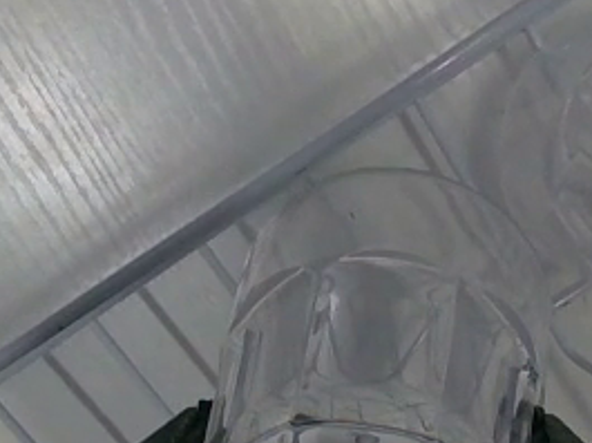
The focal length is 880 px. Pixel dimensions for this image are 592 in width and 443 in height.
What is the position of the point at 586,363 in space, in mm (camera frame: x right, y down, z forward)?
(82, 40, 237)

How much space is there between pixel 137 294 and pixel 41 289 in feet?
0.077

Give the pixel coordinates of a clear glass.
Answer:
(369, 323)

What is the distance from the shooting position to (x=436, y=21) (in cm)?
21.7

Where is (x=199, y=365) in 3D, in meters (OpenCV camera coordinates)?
(-0.025, 0.039, 0.235)

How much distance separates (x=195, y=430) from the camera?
13.3cm

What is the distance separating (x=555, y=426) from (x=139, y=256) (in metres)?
0.128

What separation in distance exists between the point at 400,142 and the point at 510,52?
0.114 ft

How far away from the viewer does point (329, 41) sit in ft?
0.714

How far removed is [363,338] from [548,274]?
11.3cm

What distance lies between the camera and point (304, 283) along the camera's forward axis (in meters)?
0.144

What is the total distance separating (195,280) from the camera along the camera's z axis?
23.0 cm

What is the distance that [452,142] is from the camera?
0.222m

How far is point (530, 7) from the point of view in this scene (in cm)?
21.6

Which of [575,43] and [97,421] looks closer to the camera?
[575,43]

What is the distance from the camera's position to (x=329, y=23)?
21.7cm

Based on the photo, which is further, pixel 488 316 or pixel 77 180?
pixel 77 180
